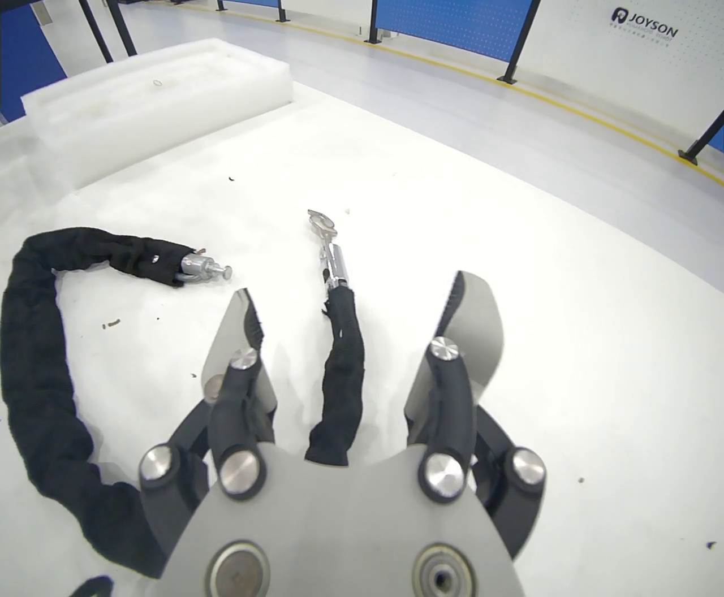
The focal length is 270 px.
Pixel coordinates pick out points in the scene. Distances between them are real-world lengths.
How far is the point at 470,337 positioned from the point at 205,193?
282 millimetres

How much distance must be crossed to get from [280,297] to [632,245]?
1.119 feet

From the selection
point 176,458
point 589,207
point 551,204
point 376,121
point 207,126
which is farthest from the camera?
point 589,207

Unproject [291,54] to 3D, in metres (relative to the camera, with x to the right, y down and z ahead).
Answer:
(-0.498, -2.045, 2.256)

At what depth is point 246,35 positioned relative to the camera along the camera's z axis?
102.25 inches

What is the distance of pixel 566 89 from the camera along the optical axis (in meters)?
1.864

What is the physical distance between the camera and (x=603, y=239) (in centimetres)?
25.1

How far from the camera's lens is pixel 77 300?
196 mm

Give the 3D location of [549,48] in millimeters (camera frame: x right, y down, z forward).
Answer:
(1482, -1774, 1783)

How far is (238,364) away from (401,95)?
2271 millimetres

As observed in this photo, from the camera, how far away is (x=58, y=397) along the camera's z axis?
14.9cm

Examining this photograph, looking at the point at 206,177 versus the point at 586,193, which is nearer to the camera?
the point at 206,177

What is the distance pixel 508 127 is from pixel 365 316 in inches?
80.74

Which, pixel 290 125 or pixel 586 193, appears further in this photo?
pixel 586 193

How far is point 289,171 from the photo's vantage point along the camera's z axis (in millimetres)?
295

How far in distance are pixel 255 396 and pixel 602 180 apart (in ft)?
6.602

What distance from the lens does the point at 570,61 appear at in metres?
1.744

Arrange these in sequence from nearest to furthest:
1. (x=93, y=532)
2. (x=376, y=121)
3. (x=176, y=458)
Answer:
1. (x=176, y=458)
2. (x=93, y=532)
3. (x=376, y=121)

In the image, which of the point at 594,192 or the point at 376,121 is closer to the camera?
the point at 376,121

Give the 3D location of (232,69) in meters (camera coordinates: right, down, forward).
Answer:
(-0.163, -0.309, 0.365)

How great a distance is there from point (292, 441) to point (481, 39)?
303.4 centimetres

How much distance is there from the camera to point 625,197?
4.233ft

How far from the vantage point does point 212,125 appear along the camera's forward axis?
1.077 ft
